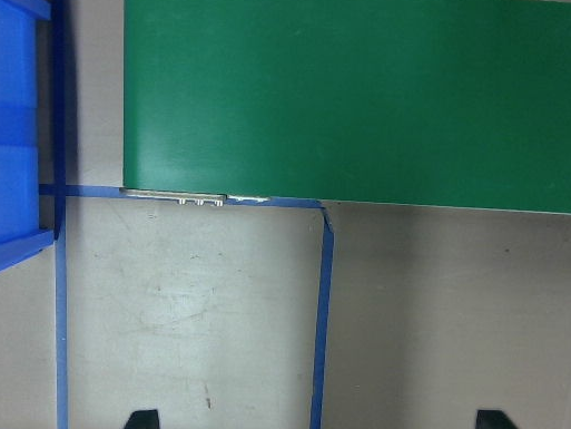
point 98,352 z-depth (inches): 18.5
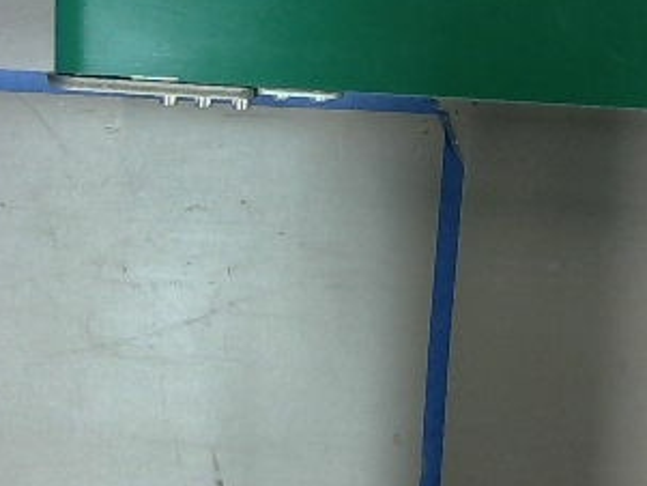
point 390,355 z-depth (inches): 18.8
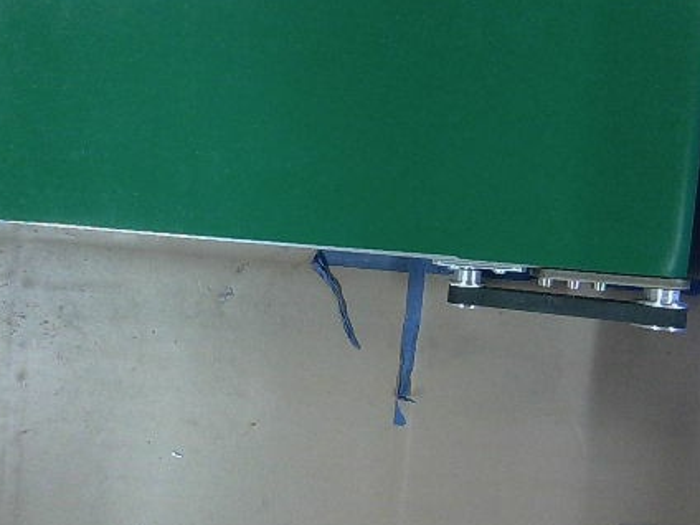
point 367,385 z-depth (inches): 18.8
